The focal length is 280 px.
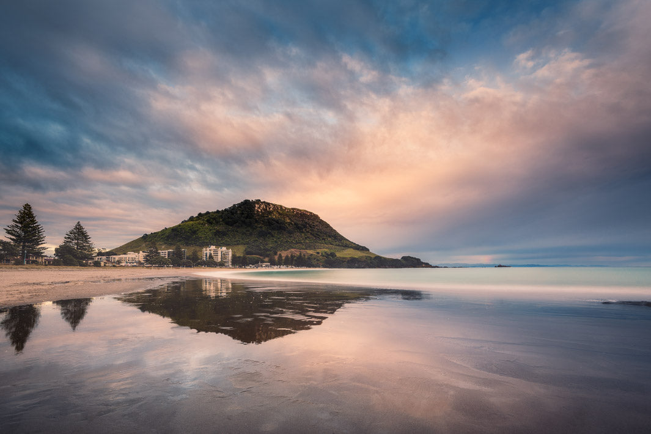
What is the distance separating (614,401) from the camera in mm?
5918

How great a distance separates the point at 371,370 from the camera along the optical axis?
7684 millimetres

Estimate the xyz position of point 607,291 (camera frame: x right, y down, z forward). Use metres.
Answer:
(34.23, 9.00, 34.06)

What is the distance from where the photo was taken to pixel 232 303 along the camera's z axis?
20.5m

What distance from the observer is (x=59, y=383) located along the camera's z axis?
6.49m

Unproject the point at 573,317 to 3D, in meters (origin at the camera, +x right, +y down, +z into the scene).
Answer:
(14.10, 5.73, 16.00)

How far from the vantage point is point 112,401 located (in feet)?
18.5

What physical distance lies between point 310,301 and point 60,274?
63.4m

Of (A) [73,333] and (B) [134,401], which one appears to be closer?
(B) [134,401]

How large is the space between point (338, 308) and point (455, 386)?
1234 cm

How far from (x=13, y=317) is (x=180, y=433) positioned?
1589cm

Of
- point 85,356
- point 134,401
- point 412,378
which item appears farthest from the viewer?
point 85,356

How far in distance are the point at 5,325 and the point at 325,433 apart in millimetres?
15628

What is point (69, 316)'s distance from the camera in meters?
14.4

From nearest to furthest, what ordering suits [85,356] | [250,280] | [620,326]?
[85,356]
[620,326]
[250,280]

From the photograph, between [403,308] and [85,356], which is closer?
[85,356]

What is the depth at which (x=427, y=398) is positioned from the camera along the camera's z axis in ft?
19.6

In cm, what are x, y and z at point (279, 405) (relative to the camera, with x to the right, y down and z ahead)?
(-90, 370, 552)

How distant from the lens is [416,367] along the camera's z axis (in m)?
7.88

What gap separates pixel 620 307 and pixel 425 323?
57.8 ft

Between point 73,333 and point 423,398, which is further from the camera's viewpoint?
point 73,333

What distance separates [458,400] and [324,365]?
354cm

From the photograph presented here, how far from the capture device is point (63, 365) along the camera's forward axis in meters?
7.69
